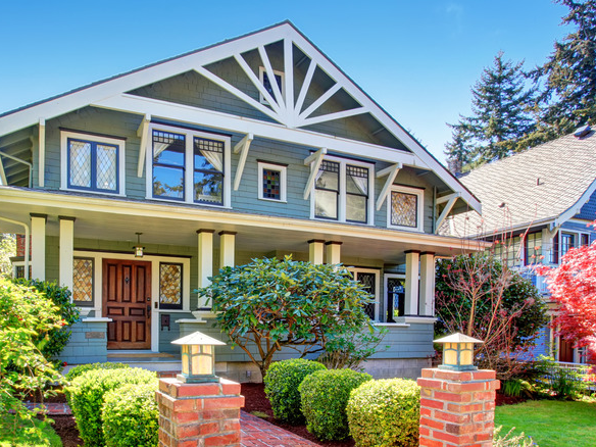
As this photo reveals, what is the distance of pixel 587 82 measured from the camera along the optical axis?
2836 centimetres

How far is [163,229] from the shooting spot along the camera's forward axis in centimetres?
946

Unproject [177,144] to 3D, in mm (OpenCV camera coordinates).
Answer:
(-2709, -1771, 10337)

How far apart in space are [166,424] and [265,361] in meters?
5.72

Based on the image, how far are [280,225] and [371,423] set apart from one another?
5.29 m

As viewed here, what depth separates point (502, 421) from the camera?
7401 mm

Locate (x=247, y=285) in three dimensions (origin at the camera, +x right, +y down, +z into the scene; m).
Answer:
(-0.90, 1.09, 8.21)

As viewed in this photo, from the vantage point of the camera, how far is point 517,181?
735 inches

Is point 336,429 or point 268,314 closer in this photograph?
point 336,429

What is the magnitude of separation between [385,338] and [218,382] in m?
8.55

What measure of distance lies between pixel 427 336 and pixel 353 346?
386 centimetres

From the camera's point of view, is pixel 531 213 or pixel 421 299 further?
pixel 531 213

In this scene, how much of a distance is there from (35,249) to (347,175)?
24.5 feet

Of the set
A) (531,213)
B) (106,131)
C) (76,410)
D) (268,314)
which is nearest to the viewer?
(76,410)

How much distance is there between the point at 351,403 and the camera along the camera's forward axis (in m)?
5.09

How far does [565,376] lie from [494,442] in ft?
24.1

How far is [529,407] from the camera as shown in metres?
8.96

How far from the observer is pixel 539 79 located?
101ft

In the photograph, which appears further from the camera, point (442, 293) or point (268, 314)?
point (442, 293)

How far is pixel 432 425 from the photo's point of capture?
397 centimetres

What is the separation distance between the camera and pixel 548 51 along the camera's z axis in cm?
2978

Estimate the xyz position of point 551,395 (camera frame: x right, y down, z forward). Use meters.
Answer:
(5.56, 3.77, 10.36)

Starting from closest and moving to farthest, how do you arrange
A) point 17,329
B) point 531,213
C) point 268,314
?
1. point 17,329
2. point 268,314
3. point 531,213
